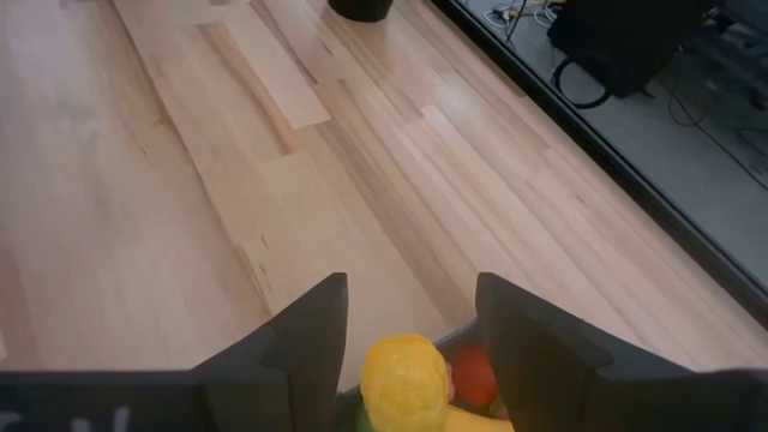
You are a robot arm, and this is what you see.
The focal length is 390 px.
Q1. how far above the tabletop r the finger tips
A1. about 17.3cm

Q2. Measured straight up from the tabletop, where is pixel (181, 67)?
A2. about 0.0cm

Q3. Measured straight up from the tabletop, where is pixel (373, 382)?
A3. about 7.8cm

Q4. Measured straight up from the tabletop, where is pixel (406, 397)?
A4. about 8.4cm

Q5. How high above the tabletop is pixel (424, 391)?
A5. about 8.5cm

